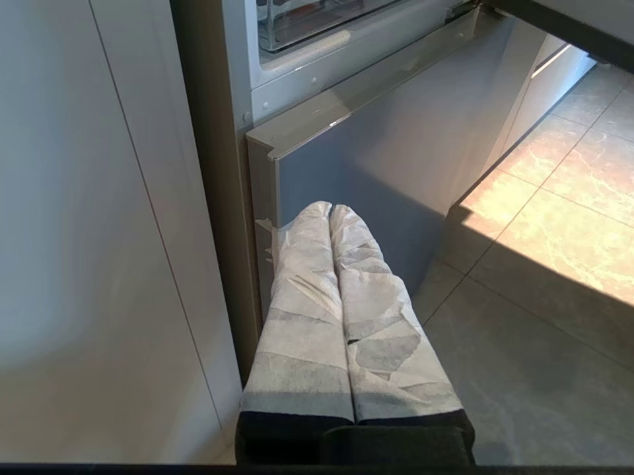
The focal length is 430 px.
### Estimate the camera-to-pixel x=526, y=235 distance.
Approximately 148.4 cm.

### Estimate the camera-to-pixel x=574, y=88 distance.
Approximately 220.2 cm.

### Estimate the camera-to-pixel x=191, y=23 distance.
Approximately 38.2 cm.

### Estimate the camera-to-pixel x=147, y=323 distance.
Approximately 51.6 cm.

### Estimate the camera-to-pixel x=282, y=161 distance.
Approximately 43.2 cm.

